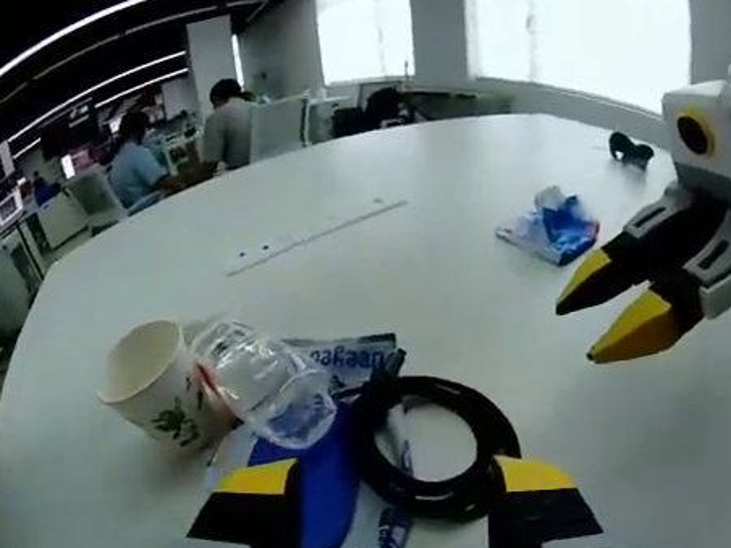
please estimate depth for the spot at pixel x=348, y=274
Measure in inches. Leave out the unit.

14.8

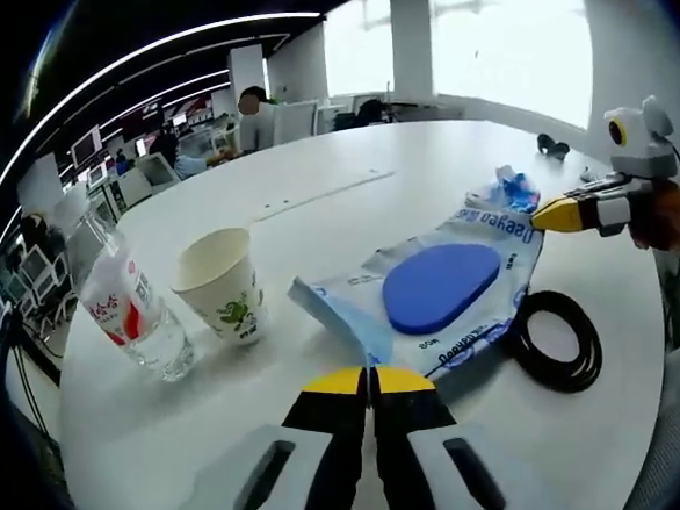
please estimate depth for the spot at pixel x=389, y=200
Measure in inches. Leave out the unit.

14.8

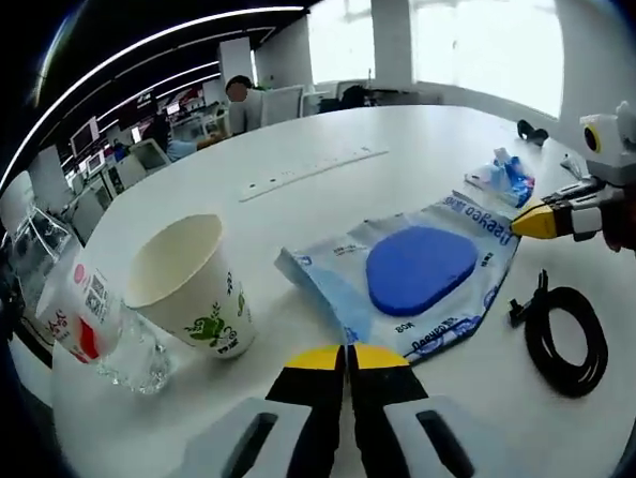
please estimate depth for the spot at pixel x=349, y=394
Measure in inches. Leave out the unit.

4.3

